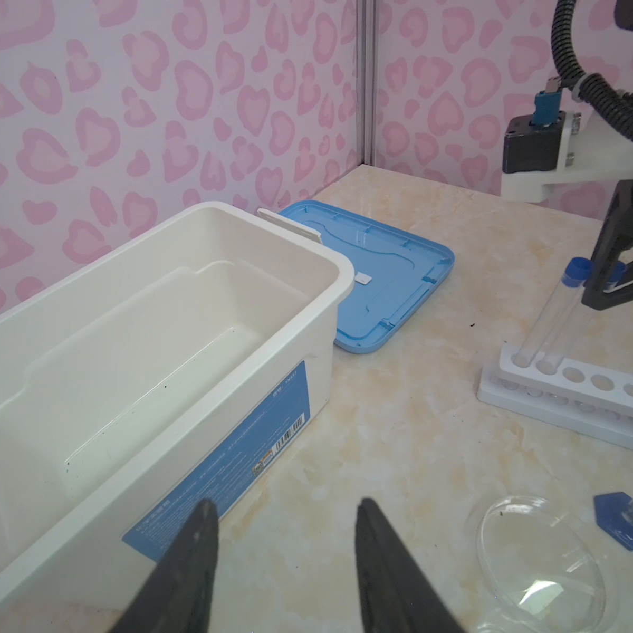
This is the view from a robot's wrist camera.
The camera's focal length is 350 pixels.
<question>Reading the image from its left edge, does the test tube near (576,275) come later than the barcode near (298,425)?</question>
<answer>yes</answer>
<question>After rotating the image 180 degrees, would the barcode be shown higher than the test tube?</question>
<answer>yes</answer>
<question>In a Cartesian frame with y pointing up over the image, would subtracting the y of the test tube from the y of the barcode give a positive or negative number?</question>
<answer>negative</answer>
<question>If the picture were rotated 90 degrees clockwise, would the test tube appear above or below the barcode?</question>
<answer>below</answer>
